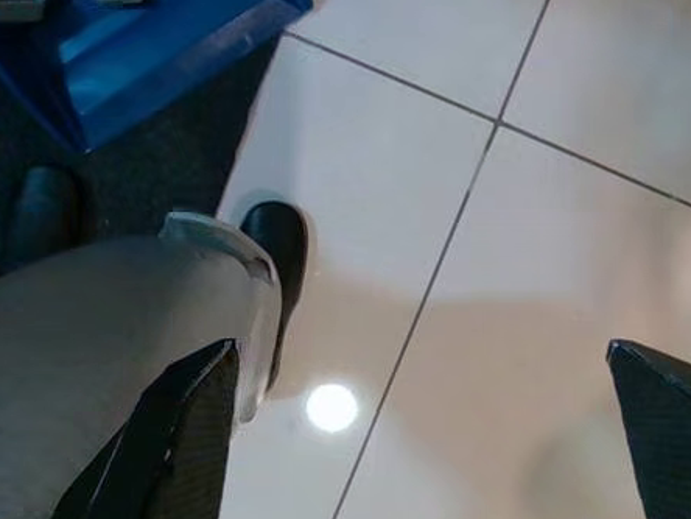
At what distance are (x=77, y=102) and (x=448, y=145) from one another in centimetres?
36.0

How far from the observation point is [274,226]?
61.8 cm

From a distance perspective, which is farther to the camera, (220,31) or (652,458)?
(220,31)

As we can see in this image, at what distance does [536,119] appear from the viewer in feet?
2.08

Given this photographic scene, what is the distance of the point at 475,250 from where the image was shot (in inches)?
25.59

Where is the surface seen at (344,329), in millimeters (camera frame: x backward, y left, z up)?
(-663, 1, -74)

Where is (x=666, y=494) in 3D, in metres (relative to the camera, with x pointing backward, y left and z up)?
(-0.089, -0.048, -0.035)

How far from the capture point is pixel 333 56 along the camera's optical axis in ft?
2.03

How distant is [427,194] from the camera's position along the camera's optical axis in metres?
0.64

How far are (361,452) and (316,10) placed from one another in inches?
18.19

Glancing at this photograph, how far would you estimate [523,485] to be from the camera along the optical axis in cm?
69.2

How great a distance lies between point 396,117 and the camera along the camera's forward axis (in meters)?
0.63

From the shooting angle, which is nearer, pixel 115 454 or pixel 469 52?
pixel 115 454

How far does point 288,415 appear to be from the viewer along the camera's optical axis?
26.59 inches

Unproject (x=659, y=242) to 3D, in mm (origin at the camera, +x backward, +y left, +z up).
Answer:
(-656, -337, 19)

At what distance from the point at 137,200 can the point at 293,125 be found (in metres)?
0.17

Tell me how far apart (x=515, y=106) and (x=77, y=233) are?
0.46m

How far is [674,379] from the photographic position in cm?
9.0

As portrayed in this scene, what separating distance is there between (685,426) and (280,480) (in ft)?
2.13

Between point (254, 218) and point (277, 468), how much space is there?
275mm

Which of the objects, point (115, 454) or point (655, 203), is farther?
point (655, 203)
